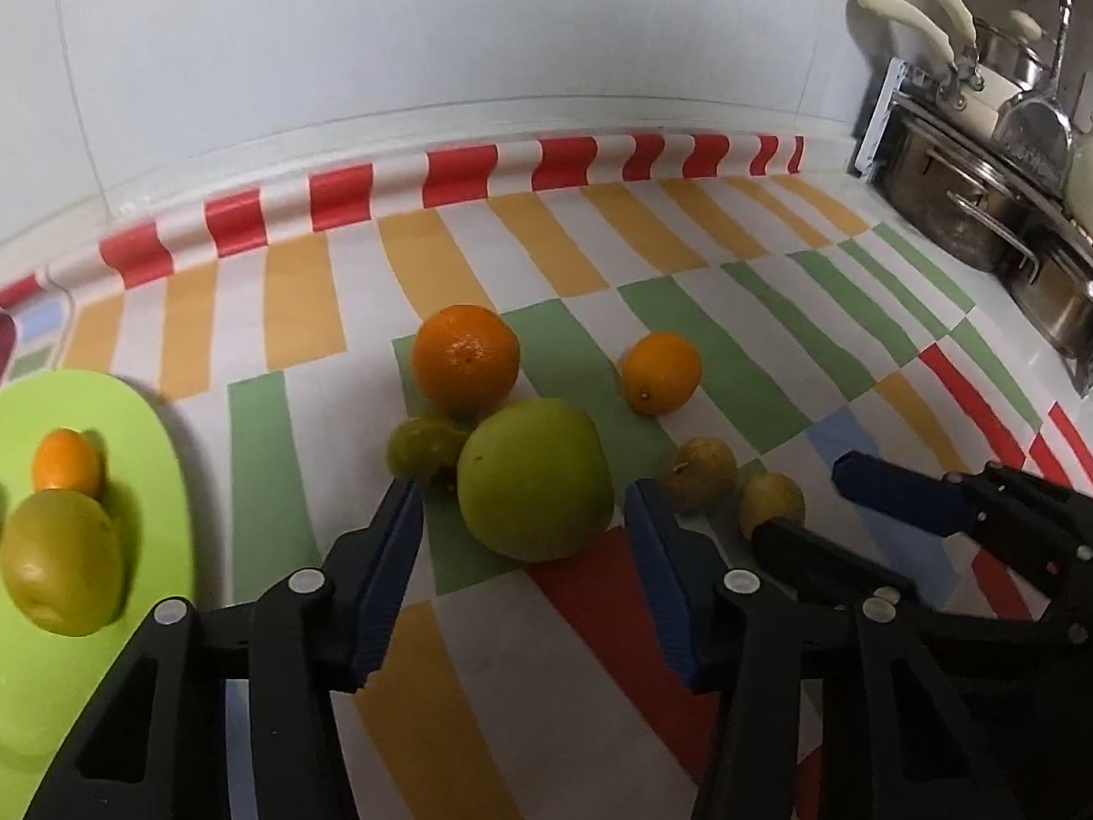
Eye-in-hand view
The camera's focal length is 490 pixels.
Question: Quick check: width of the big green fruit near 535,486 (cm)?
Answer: 4.3 cm.

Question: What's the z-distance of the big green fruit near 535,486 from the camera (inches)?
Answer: 5.0 in.

